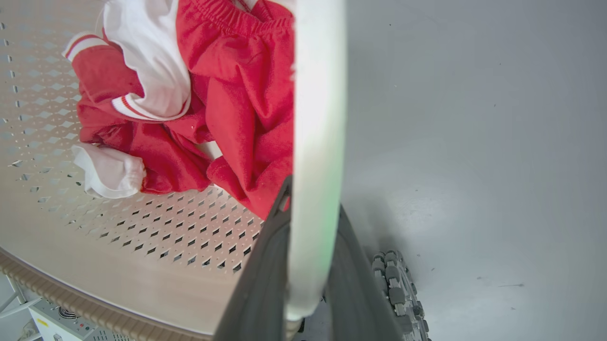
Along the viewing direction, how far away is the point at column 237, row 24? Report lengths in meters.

0.174 m.

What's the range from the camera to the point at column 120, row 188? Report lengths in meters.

0.207 m.

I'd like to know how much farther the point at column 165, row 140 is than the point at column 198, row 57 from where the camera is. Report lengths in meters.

0.048 m.

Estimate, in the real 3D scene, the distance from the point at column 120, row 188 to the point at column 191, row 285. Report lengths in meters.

0.117 m.

